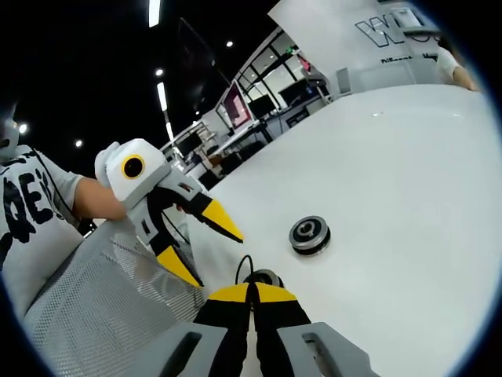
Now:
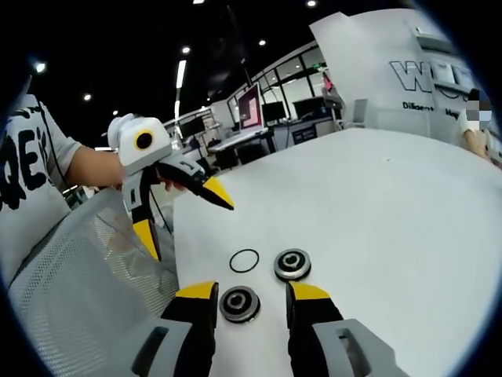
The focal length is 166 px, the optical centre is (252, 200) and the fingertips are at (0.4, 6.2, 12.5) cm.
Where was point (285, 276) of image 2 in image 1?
[303, 246]
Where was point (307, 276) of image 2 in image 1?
[327, 242]
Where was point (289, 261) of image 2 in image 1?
[304, 230]
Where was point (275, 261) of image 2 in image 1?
[290, 235]
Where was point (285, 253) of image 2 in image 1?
[298, 223]
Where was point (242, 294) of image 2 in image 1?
[261, 277]
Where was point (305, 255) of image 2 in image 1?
[320, 220]
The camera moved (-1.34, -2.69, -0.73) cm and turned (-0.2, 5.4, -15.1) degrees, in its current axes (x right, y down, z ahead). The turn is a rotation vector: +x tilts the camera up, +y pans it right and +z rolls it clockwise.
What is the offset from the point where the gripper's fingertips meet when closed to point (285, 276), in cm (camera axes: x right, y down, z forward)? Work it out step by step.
Same point in image 1: (303, 246)
Lens distortion: too large to triangulate
Depth by eye: about 16.3 cm
Right of the camera: about 3.6 cm
Down from the camera: about 8.1 cm
Offset = (right, down, depth) - fingertips = (3.6, 8.1, 16.3) - (0.4, 6.2, 12.5) = (3.2, 1.9, 3.8) cm
If I closed now, would that point be between the fingertips? no
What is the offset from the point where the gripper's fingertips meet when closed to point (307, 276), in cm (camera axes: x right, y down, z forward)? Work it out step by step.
Same point in image 1: (327, 242)
Lens distortion: too large to triangulate
Depth by eye: about 16.6 cm
Right of the camera: about 6.1 cm
Down from the camera: about 8.6 cm
Offset = (right, down, depth) - fingertips = (6.1, 8.6, 16.6) - (0.4, 6.2, 12.5) = (5.7, 2.4, 4.1) cm
If I closed now, would that point be between the fingertips? no
